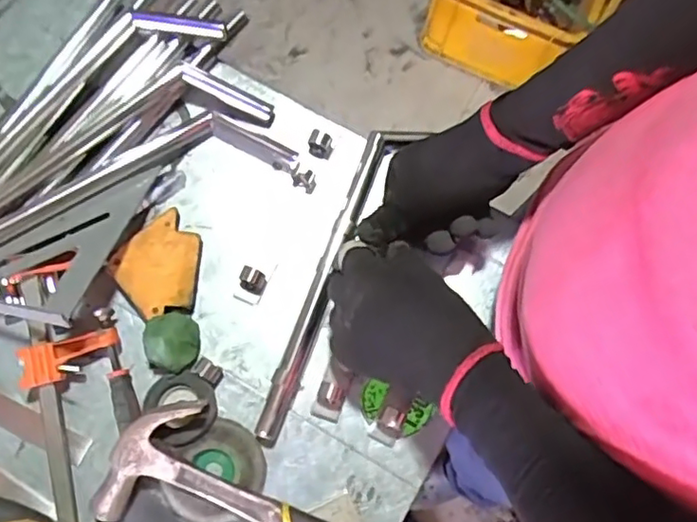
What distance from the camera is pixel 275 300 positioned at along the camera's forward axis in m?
0.603

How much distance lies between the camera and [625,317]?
342 mm

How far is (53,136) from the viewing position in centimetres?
59.3

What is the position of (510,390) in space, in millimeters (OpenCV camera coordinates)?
(110, 89, 427)

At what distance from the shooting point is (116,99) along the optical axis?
1.970 ft

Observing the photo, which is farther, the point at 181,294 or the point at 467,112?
the point at 467,112

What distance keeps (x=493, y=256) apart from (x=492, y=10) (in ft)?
3.478

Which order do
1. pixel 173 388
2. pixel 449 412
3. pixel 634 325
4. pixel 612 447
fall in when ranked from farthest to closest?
pixel 173 388 → pixel 449 412 → pixel 612 447 → pixel 634 325

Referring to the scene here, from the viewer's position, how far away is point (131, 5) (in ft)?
2.075

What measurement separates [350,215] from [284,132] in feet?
0.367

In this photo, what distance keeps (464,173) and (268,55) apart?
1304 mm

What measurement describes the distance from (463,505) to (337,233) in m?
1.022

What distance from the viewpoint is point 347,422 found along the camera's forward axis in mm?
557

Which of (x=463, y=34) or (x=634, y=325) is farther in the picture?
(x=463, y=34)

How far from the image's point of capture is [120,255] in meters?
0.570

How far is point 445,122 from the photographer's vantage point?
5.598ft

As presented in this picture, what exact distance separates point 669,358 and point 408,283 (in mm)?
215

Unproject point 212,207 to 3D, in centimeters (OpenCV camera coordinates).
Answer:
(-13.2, -5.2, 60.4)

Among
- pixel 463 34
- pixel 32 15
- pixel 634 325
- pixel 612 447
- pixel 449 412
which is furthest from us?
pixel 463 34

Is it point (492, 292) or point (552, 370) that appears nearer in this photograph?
point (552, 370)

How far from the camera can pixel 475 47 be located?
62.82 inches

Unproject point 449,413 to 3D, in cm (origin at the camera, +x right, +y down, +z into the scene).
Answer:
(7.2, 11.1, 45.0)

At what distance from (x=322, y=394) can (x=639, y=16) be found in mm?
377
